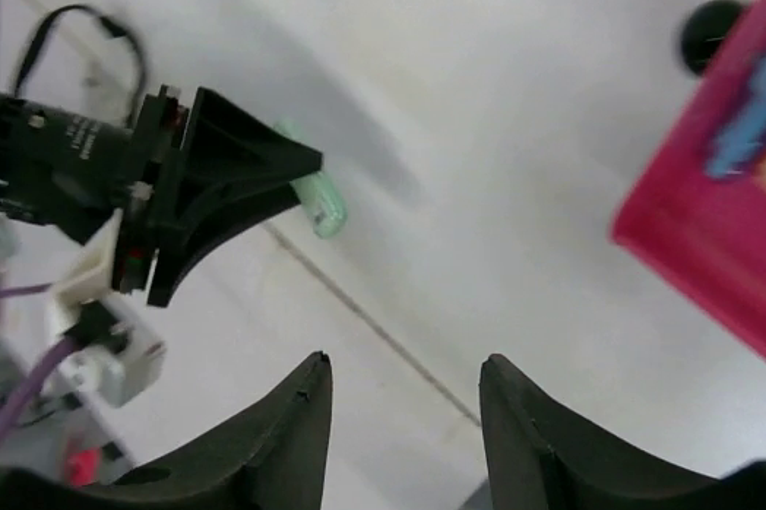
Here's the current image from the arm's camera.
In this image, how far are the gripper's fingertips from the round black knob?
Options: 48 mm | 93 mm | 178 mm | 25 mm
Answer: 178 mm
